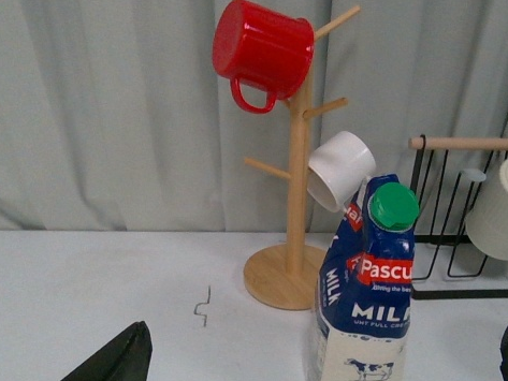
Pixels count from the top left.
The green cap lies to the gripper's right.
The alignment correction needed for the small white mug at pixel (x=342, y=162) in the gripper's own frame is 0.060 meters right and 0.095 meters down.
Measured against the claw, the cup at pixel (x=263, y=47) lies left.
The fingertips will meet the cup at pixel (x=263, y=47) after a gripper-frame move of 0.021 meters left, 0.027 meters up and 0.309 meters forward.
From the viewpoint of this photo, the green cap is 0.272 meters away.
